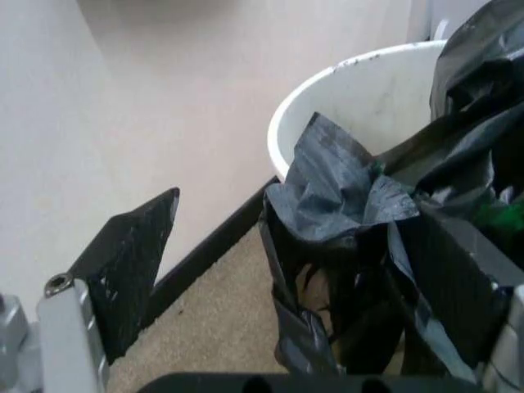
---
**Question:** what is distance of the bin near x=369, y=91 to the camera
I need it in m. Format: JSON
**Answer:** {"answer_m": 0.368}

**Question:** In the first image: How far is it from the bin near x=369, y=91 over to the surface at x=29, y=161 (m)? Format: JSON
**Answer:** {"answer_m": 0.466}

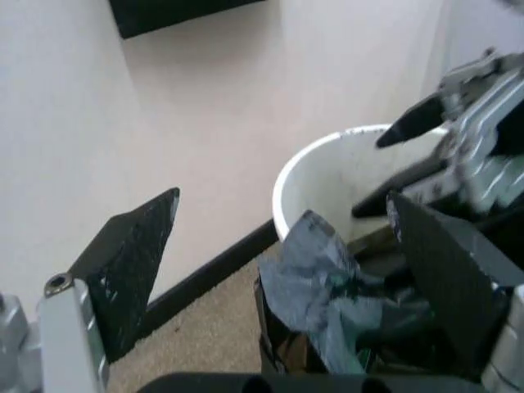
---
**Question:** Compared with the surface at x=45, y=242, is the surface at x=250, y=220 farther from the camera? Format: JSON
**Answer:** {"answer": true}

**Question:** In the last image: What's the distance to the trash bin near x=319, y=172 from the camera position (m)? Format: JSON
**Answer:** {"answer_m": 0.387}

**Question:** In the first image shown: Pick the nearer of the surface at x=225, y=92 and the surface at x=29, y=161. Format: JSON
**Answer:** {"answer": "surface at x=29, y=161"}

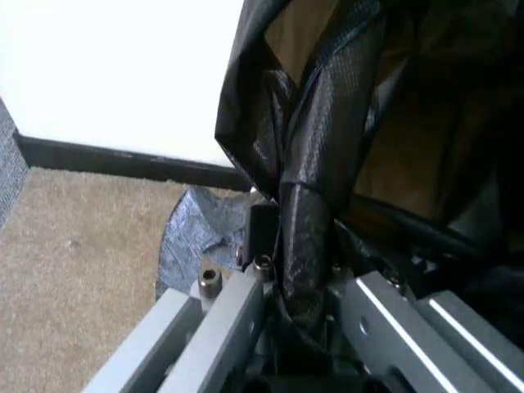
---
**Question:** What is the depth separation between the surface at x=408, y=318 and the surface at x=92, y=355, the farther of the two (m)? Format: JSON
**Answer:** {"answer_m": 0.329}

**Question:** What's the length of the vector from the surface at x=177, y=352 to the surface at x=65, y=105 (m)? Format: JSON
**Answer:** {"answer_m": 0.517}

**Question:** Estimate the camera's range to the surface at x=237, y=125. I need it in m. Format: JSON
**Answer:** {"answer_m": 0.111}

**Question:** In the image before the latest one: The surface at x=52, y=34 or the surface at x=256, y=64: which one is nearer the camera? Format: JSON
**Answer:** {"answer": "surface at x=52, y=34"}

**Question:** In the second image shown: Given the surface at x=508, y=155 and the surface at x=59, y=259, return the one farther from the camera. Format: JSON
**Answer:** {"answer": "surface at x=59, y=259"}

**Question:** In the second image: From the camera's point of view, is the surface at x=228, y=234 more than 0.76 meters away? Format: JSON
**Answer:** {"answer": false}

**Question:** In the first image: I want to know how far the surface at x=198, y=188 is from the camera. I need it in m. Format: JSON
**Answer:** {"answer_m": 0.522}

